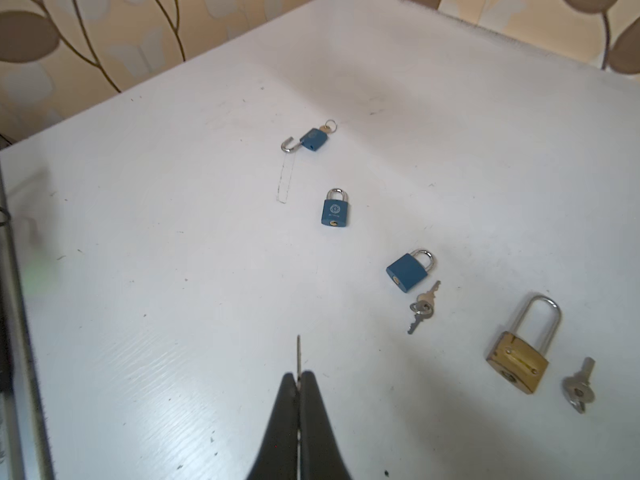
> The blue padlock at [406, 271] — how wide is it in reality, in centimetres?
Probably around 2.4 cm.
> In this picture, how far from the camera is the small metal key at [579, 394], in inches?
About 7.3 in.
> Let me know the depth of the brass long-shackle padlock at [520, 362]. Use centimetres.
Around 19.0 cm.
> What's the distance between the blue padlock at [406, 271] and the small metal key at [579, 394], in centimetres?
About 13.4 cm apart.
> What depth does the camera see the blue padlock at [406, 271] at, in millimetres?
233 mm from the camera.
